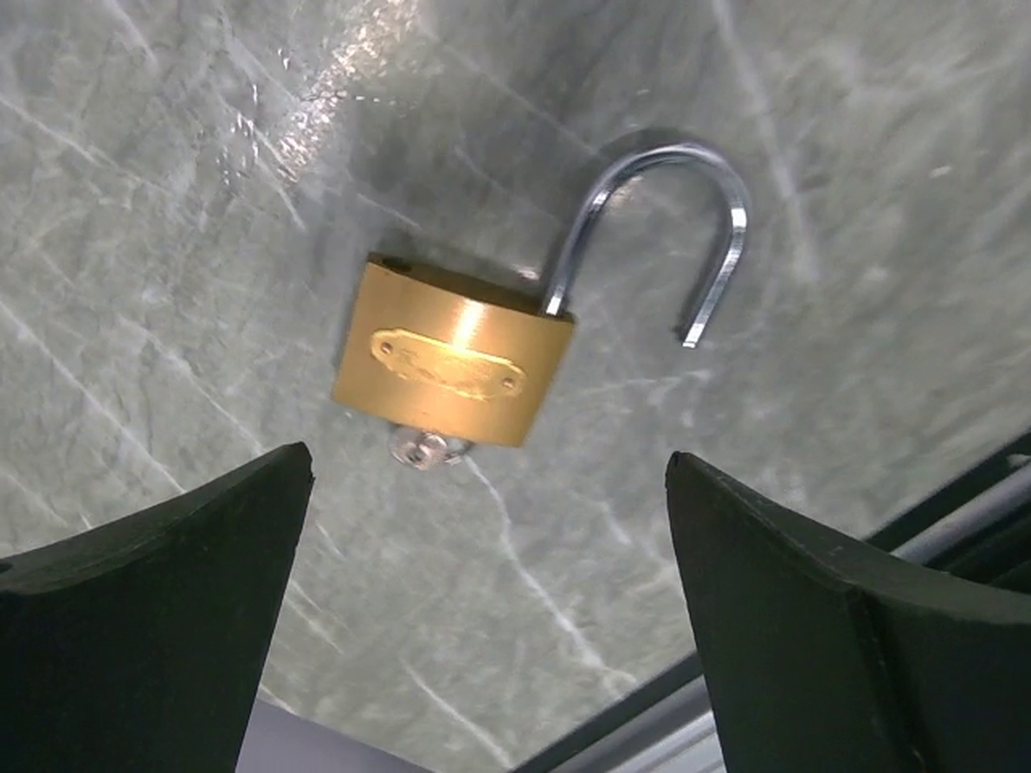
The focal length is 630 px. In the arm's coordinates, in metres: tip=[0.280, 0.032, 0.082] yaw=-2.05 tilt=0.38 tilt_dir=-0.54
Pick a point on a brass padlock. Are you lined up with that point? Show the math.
Brass padlock: pixel (453, 355)
Spot straight below the gripper: (491, 365)
Offset right in the picture ≈ -0.011 m
Offset up in the picture ≈ 0.004 m
Picture right, in the arm's axes = (cos(yaw), sin(yaw)) = (cos(-2.05), sin(-2.05)) = (-0.461, -0.887)
Picture up, in the arm's axes = (-sin(yaw), cos(yaw)) = (0.887, -0.461)
Move = offset right * picture right + offset up * picture up = -0.011 * (-0.461, -0.887) + 0.004 * (0.887, -0.461) = (0.009, 0.008) m
New position = tip + move = (0.280, 0.032) + (0.009, 0.008) = (0.289, 0.040) m
Distance to move = sqrt(0.009^2 + 0.008^2) = 0.012 m
Lined up (within 0.02 m)? 0.012 < 0.02, so yes
